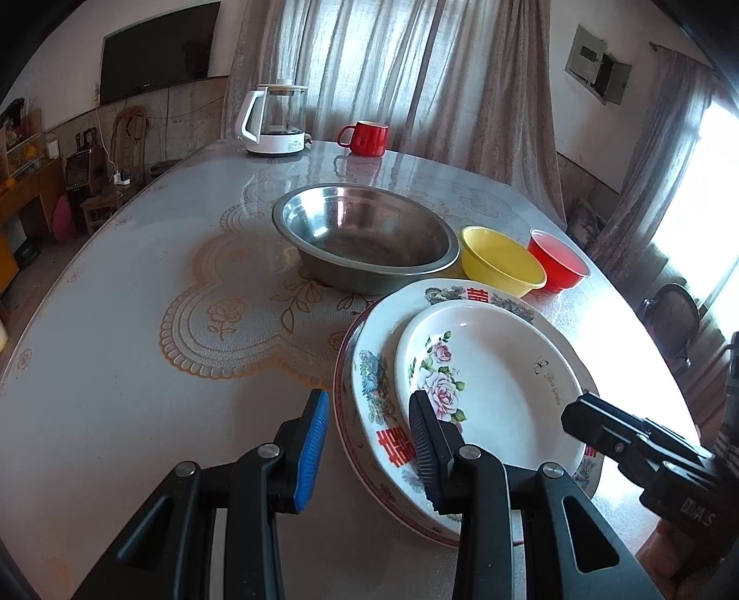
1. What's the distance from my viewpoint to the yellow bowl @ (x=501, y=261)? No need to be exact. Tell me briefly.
Somewhere near 13 inches.
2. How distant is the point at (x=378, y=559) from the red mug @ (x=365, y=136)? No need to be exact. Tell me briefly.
The distance is about 29 inches.
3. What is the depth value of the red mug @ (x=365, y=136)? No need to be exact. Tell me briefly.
23 inches, roughly.
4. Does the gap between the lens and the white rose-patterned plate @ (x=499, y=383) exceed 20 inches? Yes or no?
No.
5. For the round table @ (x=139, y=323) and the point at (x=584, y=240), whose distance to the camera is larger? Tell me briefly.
I'd go with the point at (x=584, y=240).
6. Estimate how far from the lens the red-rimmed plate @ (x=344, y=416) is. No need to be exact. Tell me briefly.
Looks like 5 inches.
